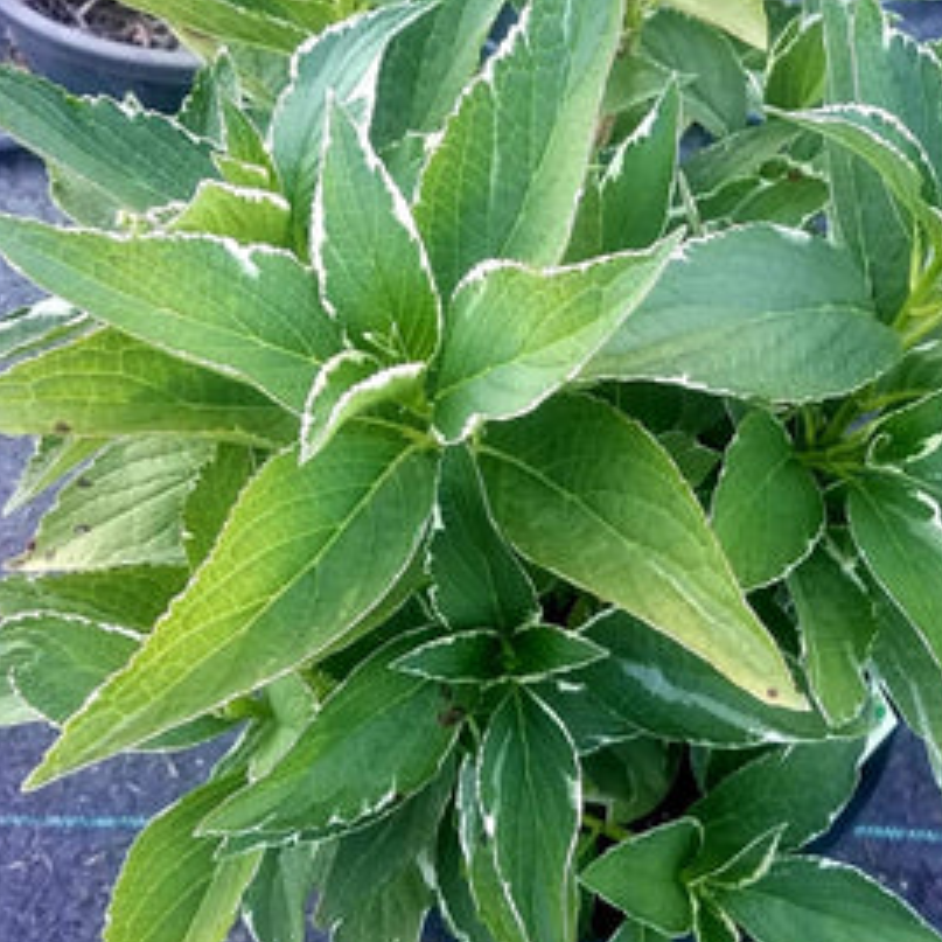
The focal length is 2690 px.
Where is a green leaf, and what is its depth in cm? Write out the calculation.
Location: (267, 590)
Opposite edges: (36, 786), (418, 453)
Apparent size = √((418 - 36)² + (786 - 453)²) = 507 px
True size ≈ 14.9 cm
Distance = focal length × true size / apparent size = 2690 × 14.9 / 507 = 79.1 cm
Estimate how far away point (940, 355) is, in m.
0.923
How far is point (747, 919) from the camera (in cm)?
101.9
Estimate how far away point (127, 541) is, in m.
0.942
